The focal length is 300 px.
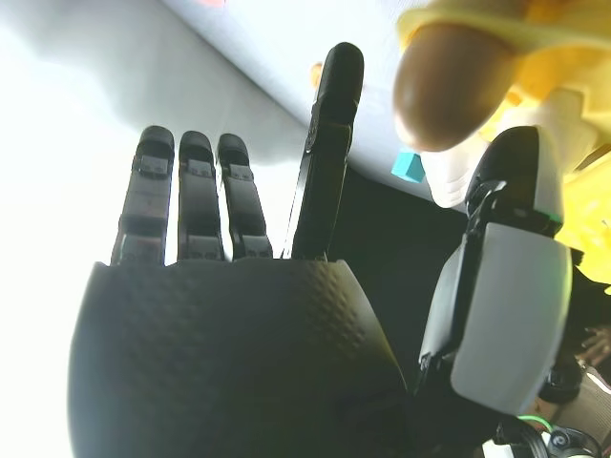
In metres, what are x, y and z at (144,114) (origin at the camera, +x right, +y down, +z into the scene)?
(-0.179, -0.136, 0.324)

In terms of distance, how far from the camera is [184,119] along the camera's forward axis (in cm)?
35.7

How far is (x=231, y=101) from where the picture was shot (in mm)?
391

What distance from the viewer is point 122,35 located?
0.935ft

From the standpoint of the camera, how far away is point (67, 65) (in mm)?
265

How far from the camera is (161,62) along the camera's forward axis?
31.7cm

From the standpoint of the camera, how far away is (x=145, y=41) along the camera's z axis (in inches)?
11.80

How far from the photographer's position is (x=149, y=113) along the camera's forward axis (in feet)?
1.074

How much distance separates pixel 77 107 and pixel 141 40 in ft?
0.305

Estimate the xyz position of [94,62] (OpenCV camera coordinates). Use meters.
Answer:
(-0.204, -0.168, 0.278)

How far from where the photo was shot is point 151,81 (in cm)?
31.7

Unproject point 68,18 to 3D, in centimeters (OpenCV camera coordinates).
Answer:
(-21.3, -19.5, 25.3)

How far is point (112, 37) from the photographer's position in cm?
28.0
